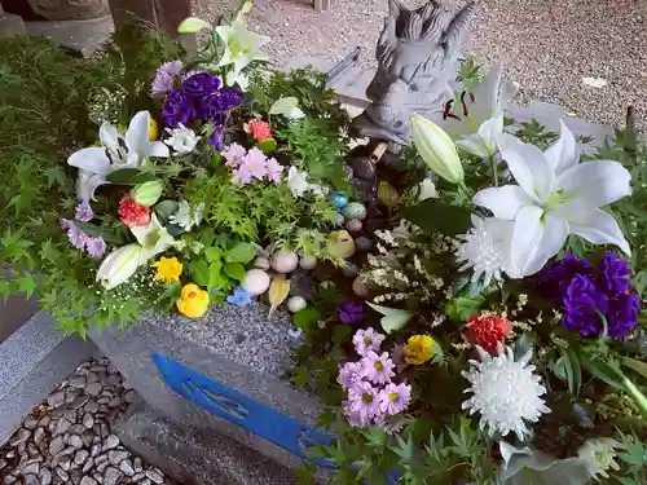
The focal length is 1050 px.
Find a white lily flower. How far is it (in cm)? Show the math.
Position in the image: (555, 199)
Endpoints: (476, 204), (630, 190)
Apparent span = √((630 − 476)² + (204 − 190)²) = 155 px
Actual span ≈ 15.7 cm
Depth = focal length × actual span / apparent span = 1050 × 15.7 / 155 = 106.4 cm
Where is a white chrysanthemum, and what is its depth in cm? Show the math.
Position in the image: (505, 392)
Endpoints: (479, 347), (526, 433)
Apparent span = √((526 − 479)² + (433 − 347)²) = 98 px
Actual span ≈ 10.4 cm
Depth = focal length × actual span / apparent span = 1050 × 10.4 / 98 = 111.4 cm
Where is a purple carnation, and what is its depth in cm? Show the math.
Position in the image: (584, 305)
Endpoints: (581, 274), (586, 335)
Apparent span = √((586 − 581)² + (335 − 274)²) = 61 px
Actual span ≈ 6.7 cm
Depth = focal length × actual span / apparent span = 1050 × 6.7 / 61 = 115.3 cm
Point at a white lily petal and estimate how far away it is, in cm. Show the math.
Position in the image: (593, 185)
Endpoints: (563, 194), (630, 175)
Apparent span = √((630 − 563)² + (194 − 175)²) = 70 px
Actual span ≈ 7.1 cm
Depth = focal length × actual span / apparent span = 1050 × 7.1 / 70 = 106.5 cm
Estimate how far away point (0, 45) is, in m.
1.726
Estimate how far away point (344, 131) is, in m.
1.534
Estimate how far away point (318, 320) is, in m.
1.412
